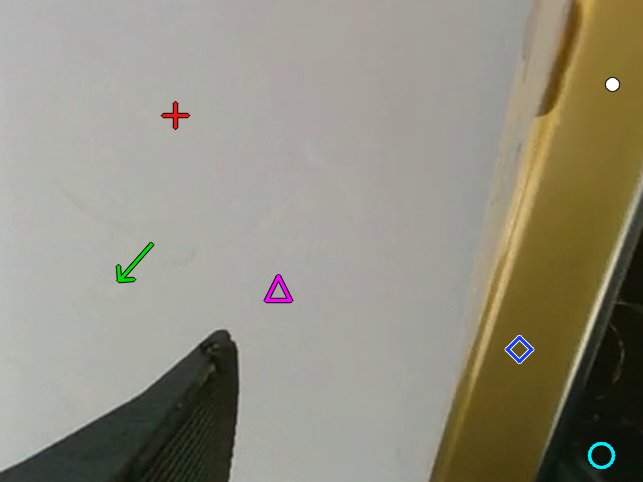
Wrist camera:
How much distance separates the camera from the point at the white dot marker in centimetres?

Around 7.1 cm.

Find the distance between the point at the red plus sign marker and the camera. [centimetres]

Around 41.9 cm.

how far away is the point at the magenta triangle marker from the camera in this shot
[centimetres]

Around 45.9 cm.

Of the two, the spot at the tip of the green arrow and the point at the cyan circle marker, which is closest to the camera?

The point at the cyan circle marker.

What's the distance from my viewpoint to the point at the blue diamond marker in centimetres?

Around 8.1 cm.

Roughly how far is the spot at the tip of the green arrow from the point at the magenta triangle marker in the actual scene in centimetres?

Around 8.9 cm.

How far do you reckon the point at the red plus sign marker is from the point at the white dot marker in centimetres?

Around 36.6 cm.

